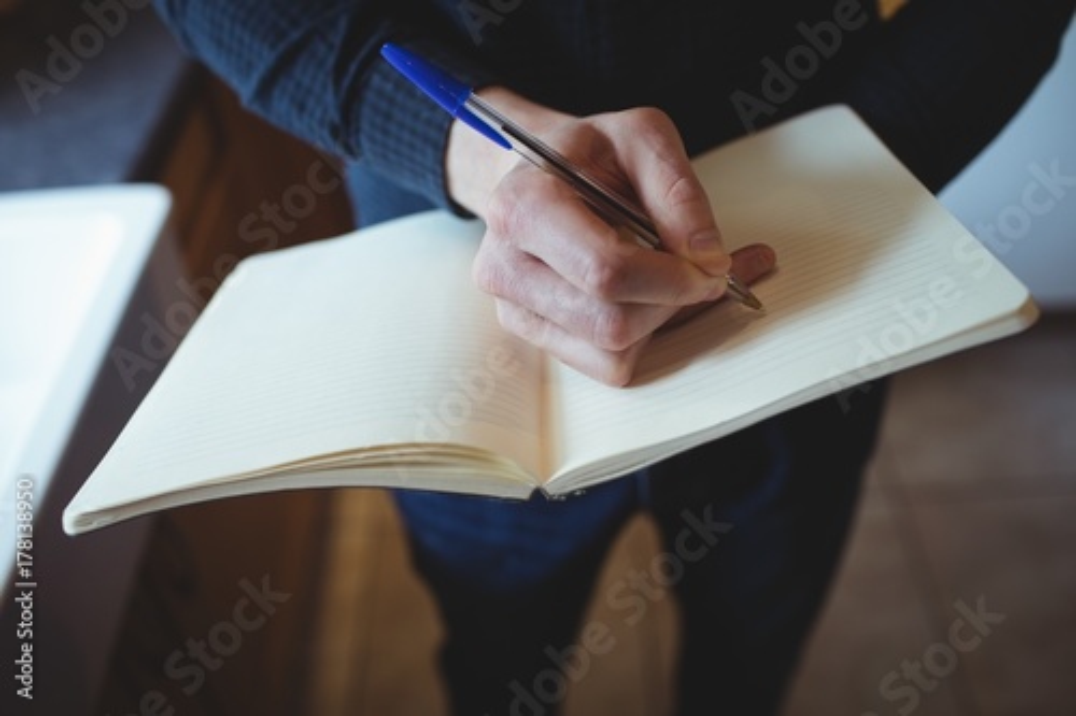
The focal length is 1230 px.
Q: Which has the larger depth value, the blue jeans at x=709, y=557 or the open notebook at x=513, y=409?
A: The blue jeans
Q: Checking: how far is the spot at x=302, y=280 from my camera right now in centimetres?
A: About 44.3 centimeters
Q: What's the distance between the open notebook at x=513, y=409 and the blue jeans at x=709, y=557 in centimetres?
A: About 23.1 centimeters
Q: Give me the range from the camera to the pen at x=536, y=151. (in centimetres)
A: About 36.4 centimeters
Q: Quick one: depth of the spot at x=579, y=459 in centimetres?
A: About 36.3 centimeters
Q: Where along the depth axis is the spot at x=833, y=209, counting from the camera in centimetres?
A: About 41.1 centimeters
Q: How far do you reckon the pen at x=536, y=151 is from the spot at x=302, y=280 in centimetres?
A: About 12.1 centimeters
